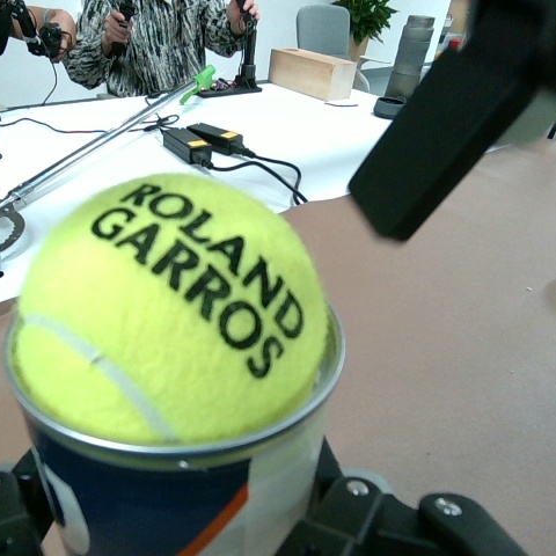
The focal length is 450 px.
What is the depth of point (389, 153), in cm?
15.9
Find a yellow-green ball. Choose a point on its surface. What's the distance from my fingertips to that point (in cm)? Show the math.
Where the fingertips would meet: pixel (187, 452), depth ≈ 16.4 cm
Yellow-green ball: pixel (172, 275), depth ≈ 8.2 cm
Ahead = object depth - fingertip depth = 8.2 - 16.4 = -8.2 cm
Right of the fingertips ≈ 0.2 cm
Down from the fingertips ≈ -6.4 cm
Distance = √(ahead² + right² + down²) = √((-8.2)² + 0.2² + (-6.4)²) = 10.4 cm
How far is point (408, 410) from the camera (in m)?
0.35
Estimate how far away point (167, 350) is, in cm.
8.1
